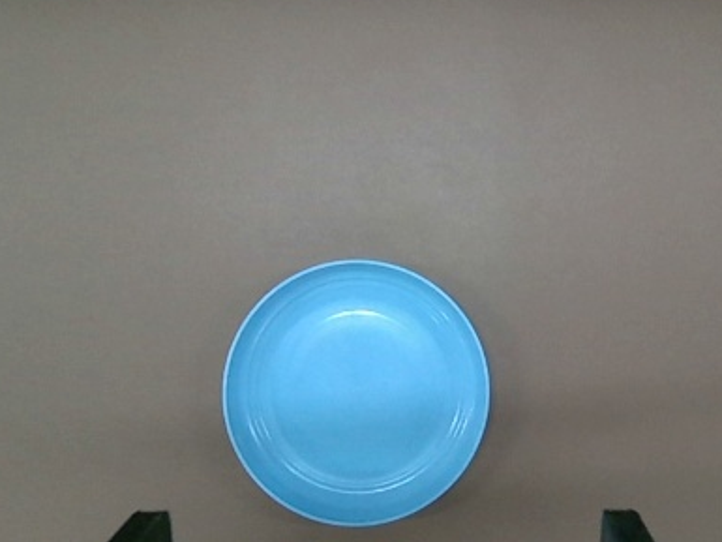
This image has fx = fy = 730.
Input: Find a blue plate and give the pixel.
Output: (x=357, y=392)
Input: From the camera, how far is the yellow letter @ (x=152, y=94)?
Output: I can't answer that: there isn't a yellow letter in the photo.
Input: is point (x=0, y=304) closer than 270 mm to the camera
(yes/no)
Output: no
